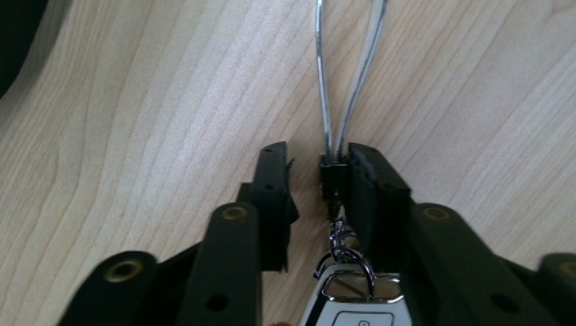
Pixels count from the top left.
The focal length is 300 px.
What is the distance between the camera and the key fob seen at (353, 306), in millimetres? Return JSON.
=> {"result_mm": 92}
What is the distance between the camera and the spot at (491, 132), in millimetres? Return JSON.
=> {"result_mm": 105}
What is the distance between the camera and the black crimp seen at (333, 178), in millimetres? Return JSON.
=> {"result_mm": 93}
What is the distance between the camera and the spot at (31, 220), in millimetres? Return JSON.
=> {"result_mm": 128}
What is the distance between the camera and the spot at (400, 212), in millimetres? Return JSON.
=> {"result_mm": 71}
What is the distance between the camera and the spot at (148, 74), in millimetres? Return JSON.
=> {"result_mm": 111}
